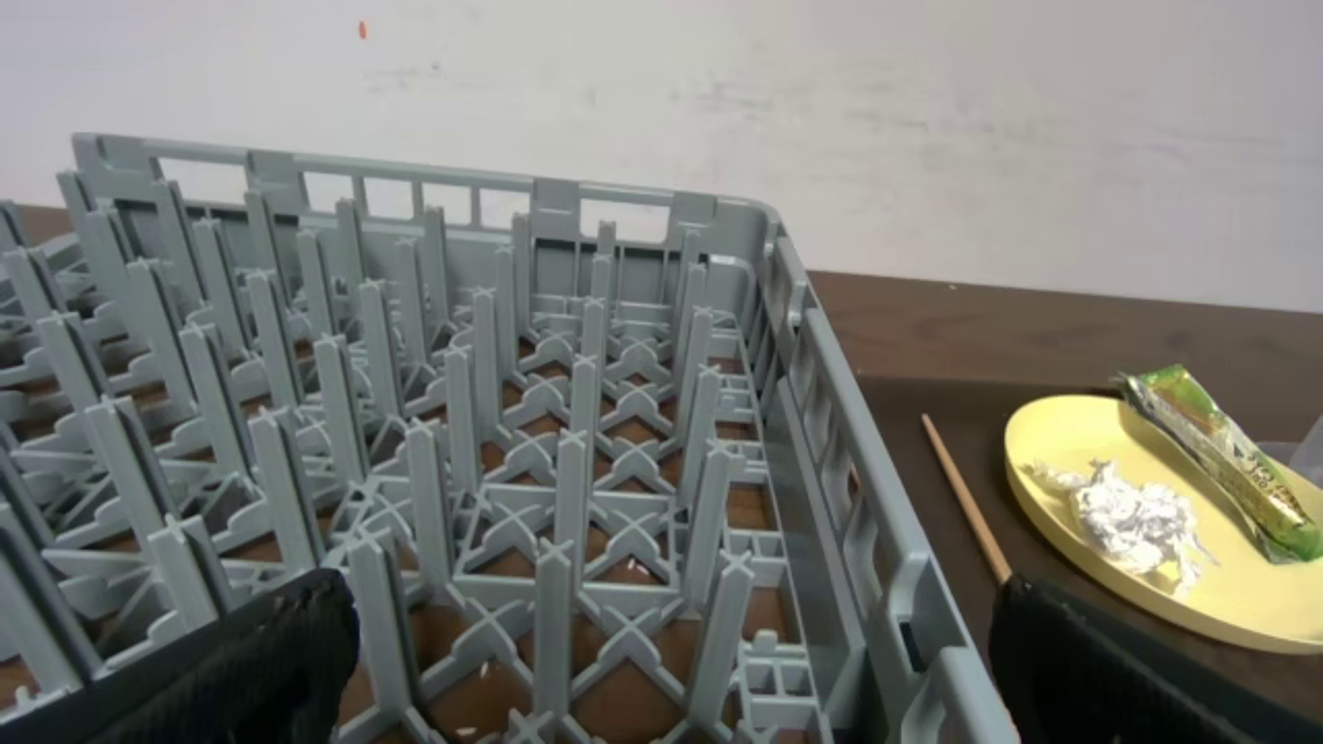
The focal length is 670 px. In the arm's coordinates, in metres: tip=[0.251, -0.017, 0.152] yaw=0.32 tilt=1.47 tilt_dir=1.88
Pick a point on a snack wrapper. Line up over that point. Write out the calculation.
Snack wrapper: pixel (1168, 399)
Going straight down, the gripper lands: below the image
Offset right in the image: about 0.328 m
Offset up in the image: about 0.282 m
Image right, in the arm's axes = (cos(yaw), sin(yaw)) = (cos(0.32), sin(0.32)) = (0.949, 0.315)
Image up, in the arm's axes = (-sin(yaw), cos(yaw)) = (-0.315, 0.949)
Move = offset right * image right + offset up * image up = 0.328 * (0.949, 0.315) + 0.282 * (-0.315, 0.949) = (0.222, 0.371) m
New position = tip + move = (0.251, -0.017) + (0.222, 0.371) = (0.473, 0.354) m
Length of the move = sqrt(0.222^2 + 0.371^2) = 0.432 m
Lined up before moving (within 0.02 m)? 0.432 >= 0.02, so no
